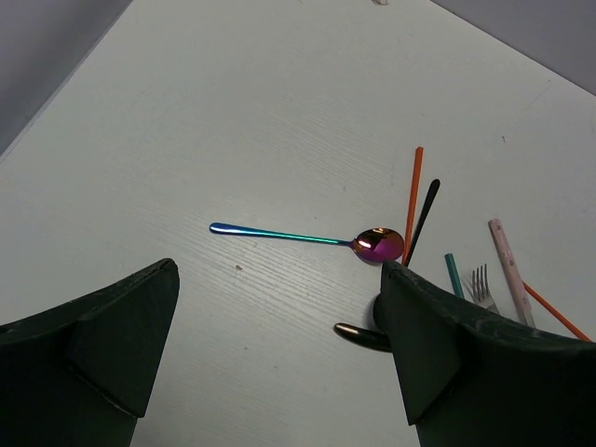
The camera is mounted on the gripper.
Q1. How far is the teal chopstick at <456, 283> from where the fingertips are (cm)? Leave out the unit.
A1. 34.1

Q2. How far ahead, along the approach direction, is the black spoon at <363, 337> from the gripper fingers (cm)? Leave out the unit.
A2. 7.0

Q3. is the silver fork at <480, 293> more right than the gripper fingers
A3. yes

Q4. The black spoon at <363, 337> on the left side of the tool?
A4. no

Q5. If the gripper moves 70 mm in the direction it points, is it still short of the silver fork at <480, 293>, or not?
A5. yes

